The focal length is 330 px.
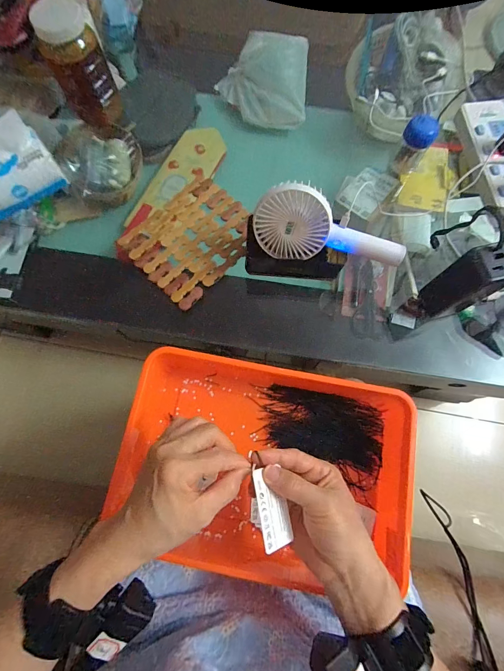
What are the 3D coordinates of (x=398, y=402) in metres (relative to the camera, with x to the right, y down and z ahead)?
(0.173, 0.079, 0.382)

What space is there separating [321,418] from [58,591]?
305 mm

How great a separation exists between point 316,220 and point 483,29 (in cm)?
196.5

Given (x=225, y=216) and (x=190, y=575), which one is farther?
(x=225, y=216)

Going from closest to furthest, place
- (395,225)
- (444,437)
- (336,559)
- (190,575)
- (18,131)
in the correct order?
(336,559), (190,575), (18,131), (395,225), (444,437)

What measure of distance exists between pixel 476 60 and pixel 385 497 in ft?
6.541

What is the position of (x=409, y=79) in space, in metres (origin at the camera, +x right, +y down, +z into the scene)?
(0.379, -0.616, 0.782)

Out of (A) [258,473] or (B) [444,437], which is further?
(B) [444,437]

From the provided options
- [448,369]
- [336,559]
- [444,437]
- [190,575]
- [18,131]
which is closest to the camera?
[336,559]

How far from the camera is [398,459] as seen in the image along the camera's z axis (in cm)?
36.7

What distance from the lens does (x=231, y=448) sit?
300 millimetres

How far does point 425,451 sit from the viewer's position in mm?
1301

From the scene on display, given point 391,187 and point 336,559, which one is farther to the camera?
point 391,187

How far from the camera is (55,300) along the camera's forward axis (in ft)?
2.439

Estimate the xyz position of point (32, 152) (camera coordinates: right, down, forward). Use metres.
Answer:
(-0.344, -0.287, 0.510)

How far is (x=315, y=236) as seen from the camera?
43.4cm

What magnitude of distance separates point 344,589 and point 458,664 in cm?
35.1

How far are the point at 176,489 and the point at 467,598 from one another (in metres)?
0.508

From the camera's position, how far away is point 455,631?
0.453 metres

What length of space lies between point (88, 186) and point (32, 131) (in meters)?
0.139

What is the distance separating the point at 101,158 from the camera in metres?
0.684

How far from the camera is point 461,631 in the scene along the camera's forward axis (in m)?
0.451

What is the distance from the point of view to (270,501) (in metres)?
0.283
